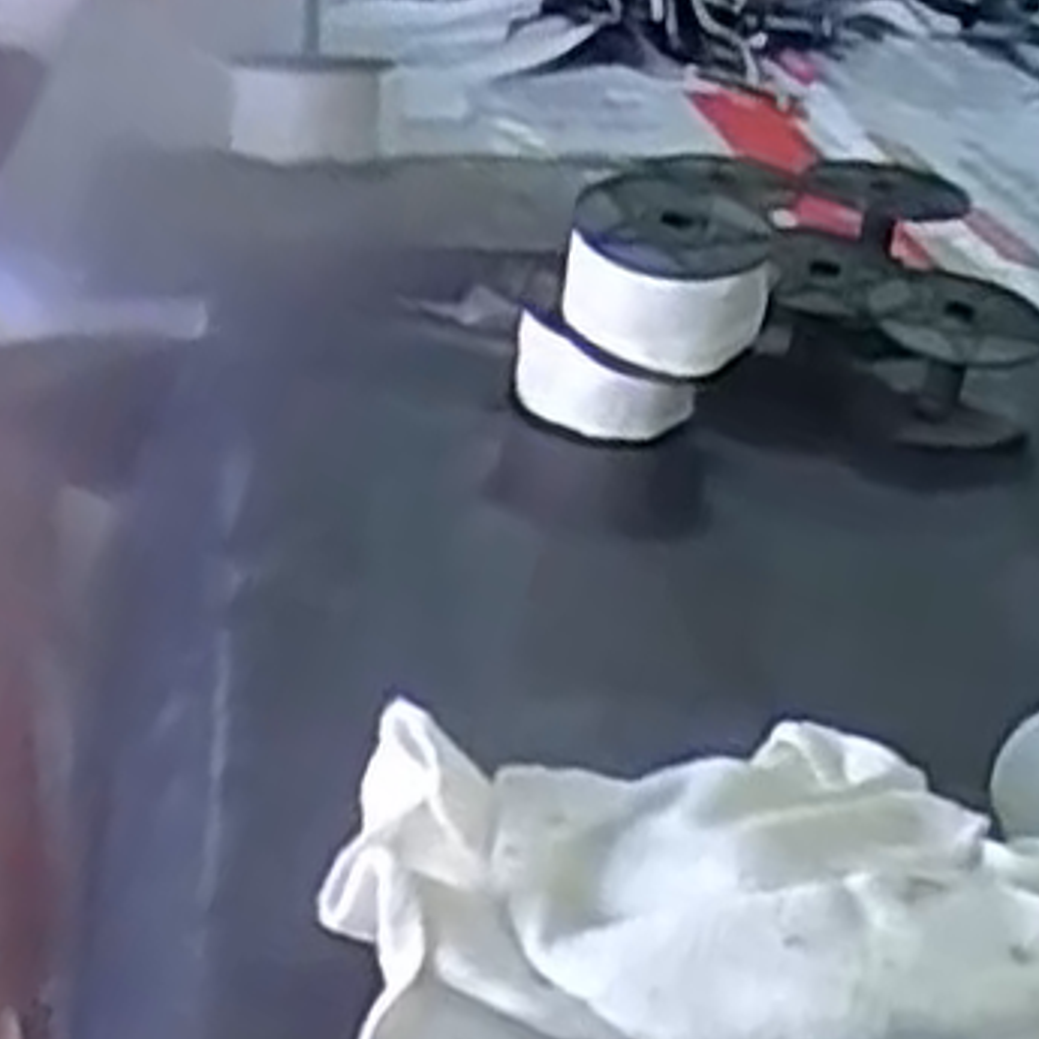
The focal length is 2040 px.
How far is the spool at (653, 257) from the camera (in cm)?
95.3
